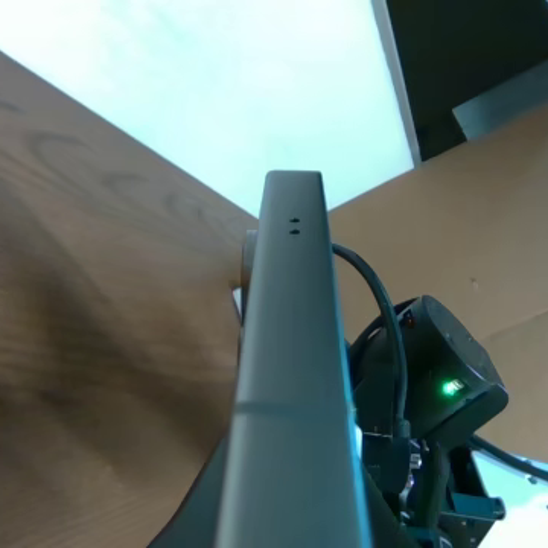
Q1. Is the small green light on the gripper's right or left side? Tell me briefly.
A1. With respect to the fingers, the small green light is located on the right.

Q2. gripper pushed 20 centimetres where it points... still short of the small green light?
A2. No.

